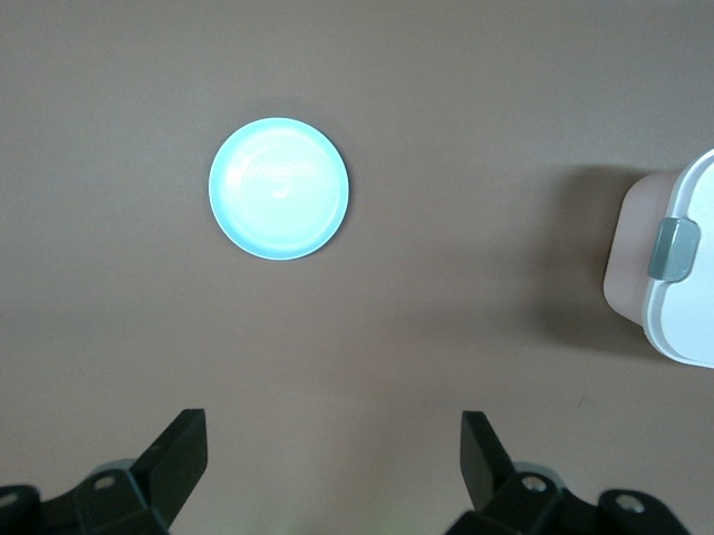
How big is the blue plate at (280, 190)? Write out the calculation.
True size ≈ 18.6 cm
Edge pixels: (278, 118), (278, 260)
Size in the image = 260 − 118 = 142 px
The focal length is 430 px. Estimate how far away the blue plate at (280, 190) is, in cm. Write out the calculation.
Distance from the camera = focal length × true size ÷ size in the image = 430 × 18.6 ÷ 142 = 56.3 cm
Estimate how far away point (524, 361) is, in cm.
61.9
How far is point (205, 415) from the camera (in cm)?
63.9
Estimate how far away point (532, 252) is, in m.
0.595
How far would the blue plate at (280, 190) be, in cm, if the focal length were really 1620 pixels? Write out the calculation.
Distance from the camera = focal length × true size ÷ size in the image = 1620 × 18.6 ÷ 142 = 212.2 cm
